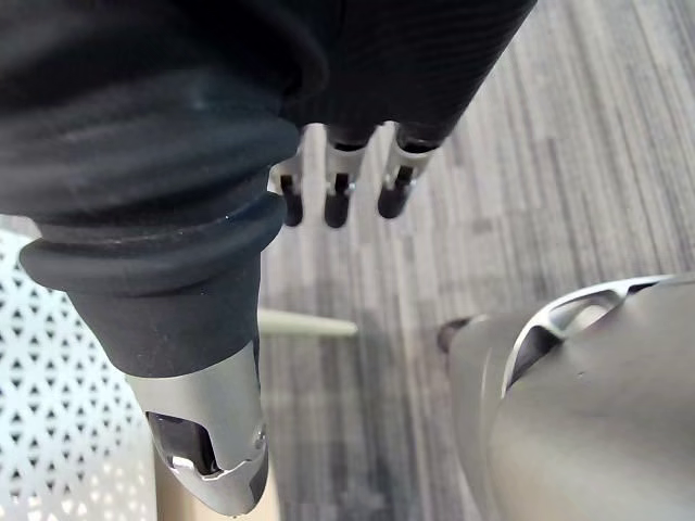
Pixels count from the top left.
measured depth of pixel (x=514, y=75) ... 25 inches
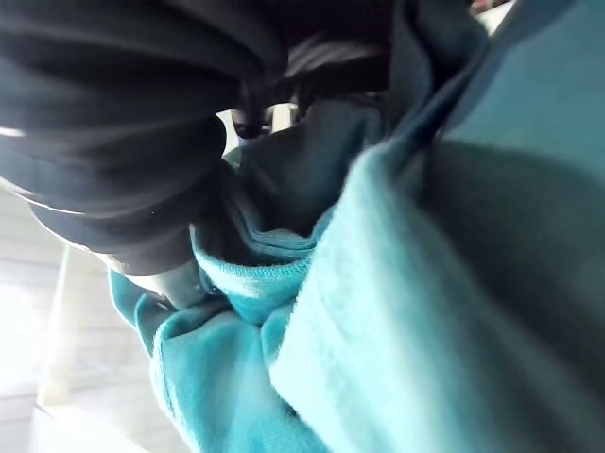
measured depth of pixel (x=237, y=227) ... 3 inches
